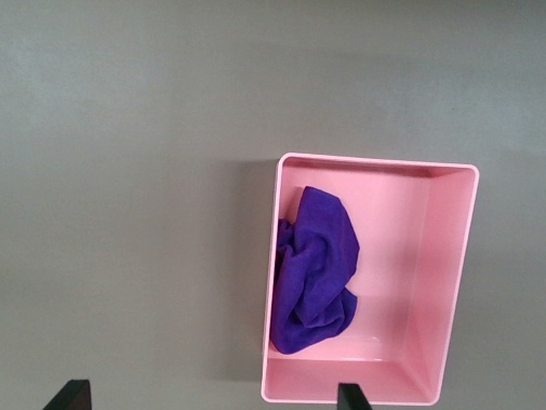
The separation between the fingertips and the cloth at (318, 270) measures 0.427 metres.
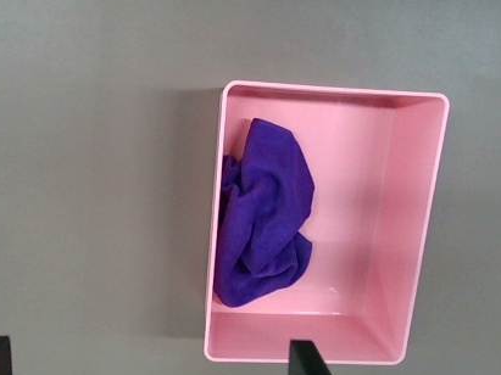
The separation between the fingertips and the cloth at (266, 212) measures 0.425 metres.
